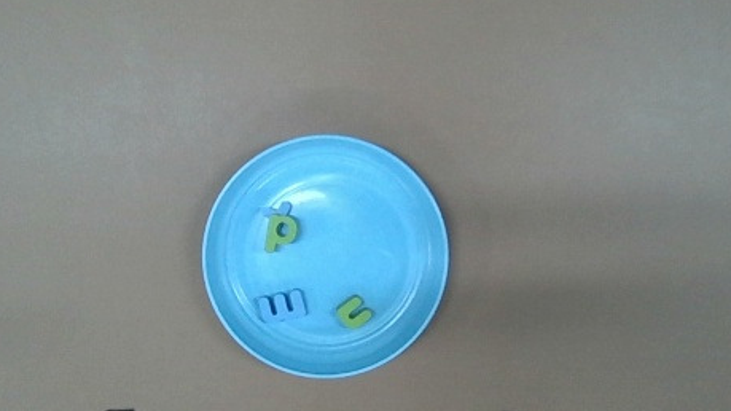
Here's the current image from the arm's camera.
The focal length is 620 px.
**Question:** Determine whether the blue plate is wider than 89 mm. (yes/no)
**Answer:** Yes

